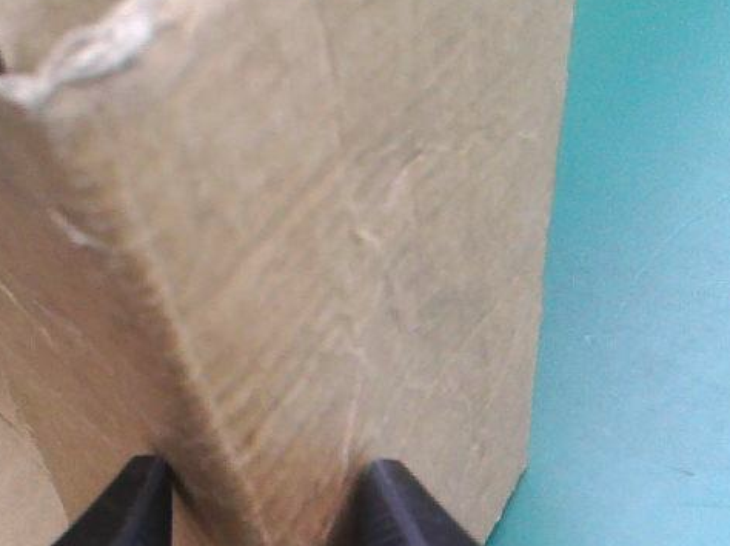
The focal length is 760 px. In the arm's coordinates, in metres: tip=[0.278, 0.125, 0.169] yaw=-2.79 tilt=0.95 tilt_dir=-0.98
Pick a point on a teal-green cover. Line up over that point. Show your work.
Teal-green cover: at (661, 366)
Going straight down, the gripper lands at: (267, 513)
Gap right in the image ≈ 0.086 m
Gap up in the image ≈ 0.069 m
Image right, in the arm's axes = (cos(yaw), sin(yaw)) = (cos(-2.79), sin(-2.79)) = (-0.939, -0.344)
Image up, in the arm's axes = (-sin(yaw), cos(yaw)) = (0.344, -0.939)
Move = gap right × image right + gap up × image up = 0.086 × (-0.939, -0.344) + 0.069 × (0.344, -0.939) = (-0.057, -0.094) m
Goal = tip + move = (0.278, 0.125) + (-0.057, -0.094) = (0.221, 0.031) m
Distance to move = √((-0.057)² + (-0.094)²) = 0.110 m
Lined up before moving (within 0.02 m)? 0.110 ≥ 0.02, so no
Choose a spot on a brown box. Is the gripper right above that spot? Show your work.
Brown box: at (308, 213)
Going straight down, the gripper lands at: (267, 513)
Gap right in the image ≈ 0.020 m
Gap up in the image ≈ 0.019 m
Image right, in the arm's axes = (cos(yaw), sin(yaw)) = (cos(-2.79), sin(-2.79)) = (-0.939, -0.344)
Image up, in the arm's axes = (-sin(yaw), cos(yaw)) = (0.344, -0.939)
Move = gap right × image right + gap up × image up = 0.020 × (-0.939, -0.344) + 0.019 × (0.344, -0.939) = (-0.012, -0.025) m
Goal = tip + move = (0.278, 0.125) + (-0.012, -0.025) = (0.266, 0.100) m
Distance to move = √((-0.012)² + (-0.025)²) = 0.028 m
Lined up (within 0.02 m)? 0.028 ≥ 0.02, so no
